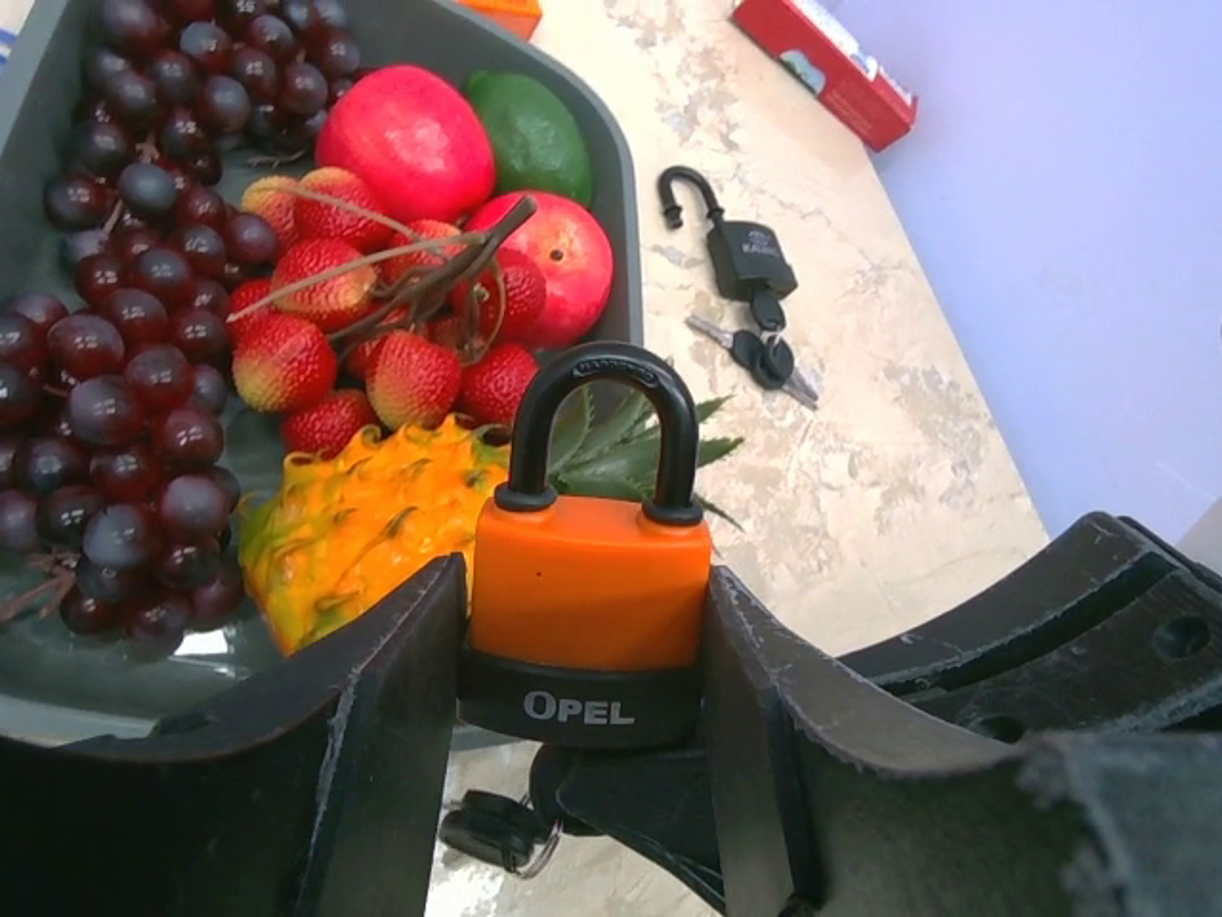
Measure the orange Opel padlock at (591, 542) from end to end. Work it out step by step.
True size ≈ 7.1 cm
Edge pixels: (575, 746), (608, 342)
Size in pixels = √((608 − 575)² + (746 − 342)²) = 405 px
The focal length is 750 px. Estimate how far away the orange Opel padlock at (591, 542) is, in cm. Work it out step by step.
Distance from the camera = focal length × true size ÷ size in pixels = 750 × 7.1 ÷ 405 = 13.1 cm
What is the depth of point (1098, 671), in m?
0.121
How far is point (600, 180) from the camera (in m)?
0.408
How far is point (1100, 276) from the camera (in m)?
0.598
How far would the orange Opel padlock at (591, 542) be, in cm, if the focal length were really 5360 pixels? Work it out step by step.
Distance from the camera = focal length × true size ÷ size in pixels = 5360 × 7.1 ÷ 405 = 94.0 cm
